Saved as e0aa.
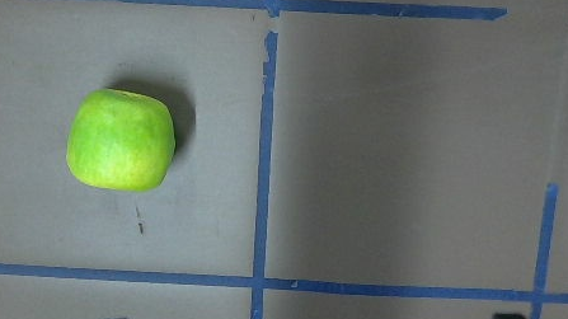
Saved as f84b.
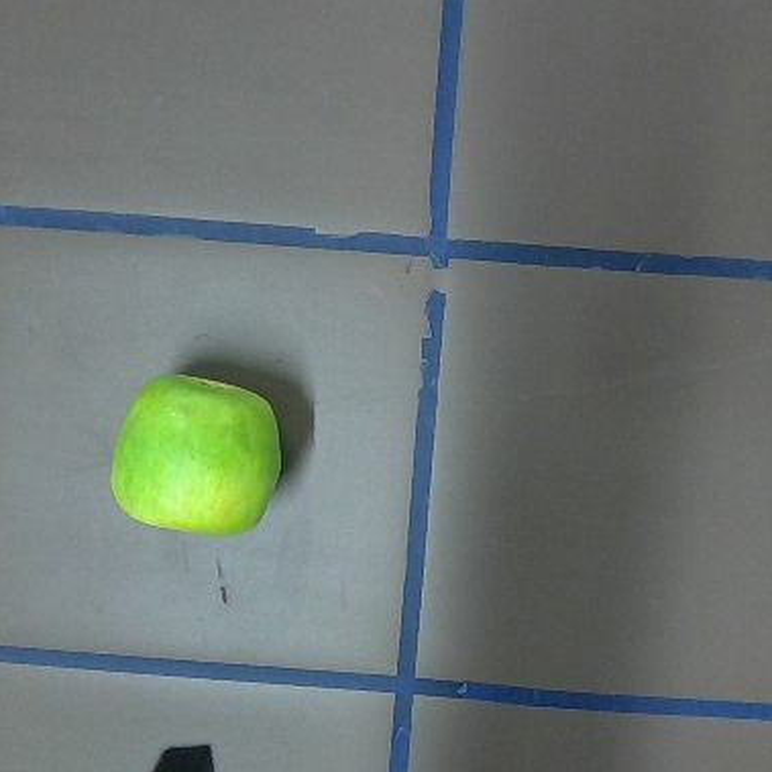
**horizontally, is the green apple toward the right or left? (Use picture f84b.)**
Left

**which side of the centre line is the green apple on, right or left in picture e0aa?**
Left

